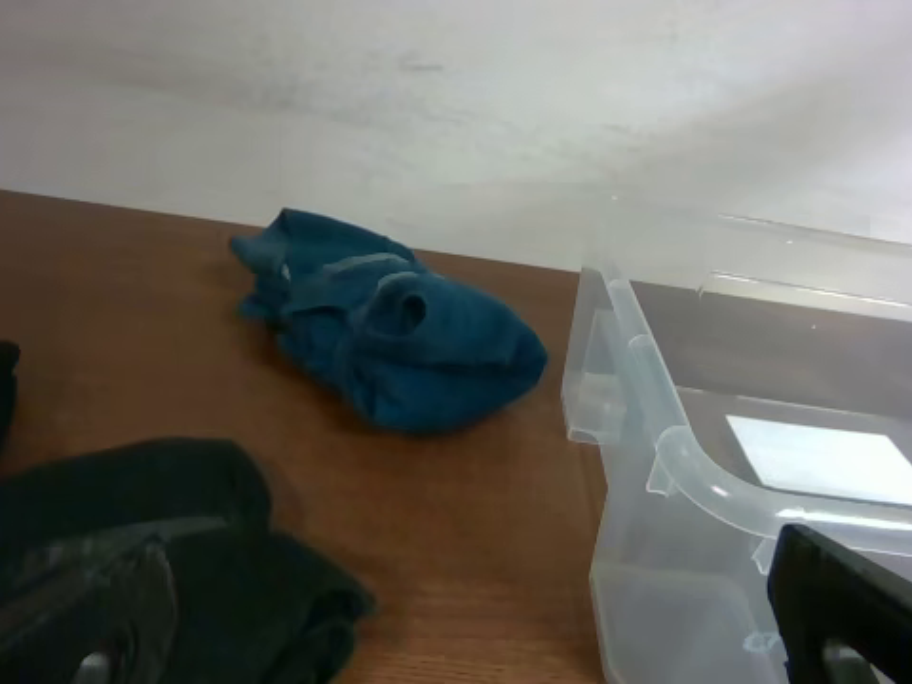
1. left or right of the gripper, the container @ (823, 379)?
Right.
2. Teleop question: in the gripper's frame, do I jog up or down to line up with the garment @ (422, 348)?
Down.
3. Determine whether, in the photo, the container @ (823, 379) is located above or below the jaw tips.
Above.
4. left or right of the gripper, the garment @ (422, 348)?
Left.
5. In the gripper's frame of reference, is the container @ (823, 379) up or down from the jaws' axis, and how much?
Down by 0.151 m.
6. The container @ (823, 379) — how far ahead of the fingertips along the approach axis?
0.325 m.
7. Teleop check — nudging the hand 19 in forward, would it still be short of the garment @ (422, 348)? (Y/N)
N.
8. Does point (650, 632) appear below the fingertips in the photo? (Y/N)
Y.
